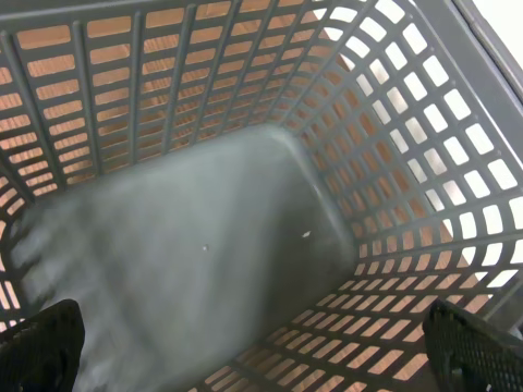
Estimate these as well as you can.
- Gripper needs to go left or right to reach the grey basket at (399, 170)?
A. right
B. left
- A.
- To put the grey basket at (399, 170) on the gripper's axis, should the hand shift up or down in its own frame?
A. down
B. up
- A.
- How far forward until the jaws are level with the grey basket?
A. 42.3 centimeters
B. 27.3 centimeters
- B.
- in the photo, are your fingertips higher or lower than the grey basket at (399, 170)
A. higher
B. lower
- B.
